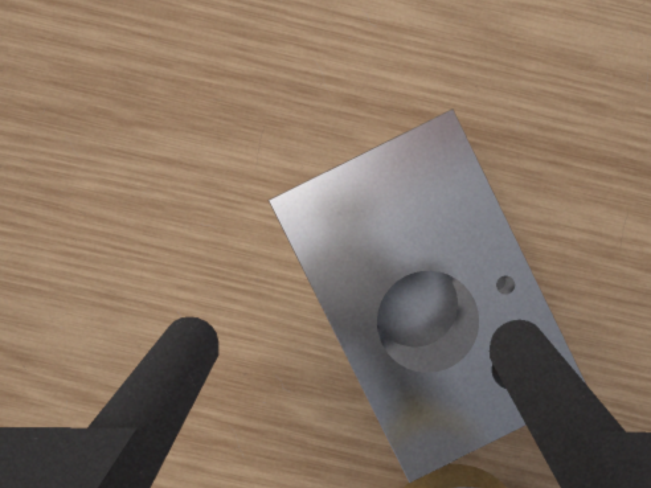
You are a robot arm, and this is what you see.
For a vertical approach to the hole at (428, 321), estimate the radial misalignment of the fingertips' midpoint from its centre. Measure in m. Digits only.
0.029
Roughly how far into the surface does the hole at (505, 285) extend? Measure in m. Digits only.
0.008
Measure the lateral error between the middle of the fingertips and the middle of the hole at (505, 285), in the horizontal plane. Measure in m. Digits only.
0.056
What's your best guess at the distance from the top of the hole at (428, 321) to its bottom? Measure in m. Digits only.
0.027
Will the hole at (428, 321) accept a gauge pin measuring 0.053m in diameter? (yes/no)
No.
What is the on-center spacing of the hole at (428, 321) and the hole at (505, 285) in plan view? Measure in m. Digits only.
0.031
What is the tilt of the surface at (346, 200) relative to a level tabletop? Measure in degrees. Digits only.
0
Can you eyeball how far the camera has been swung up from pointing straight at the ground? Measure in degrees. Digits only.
6
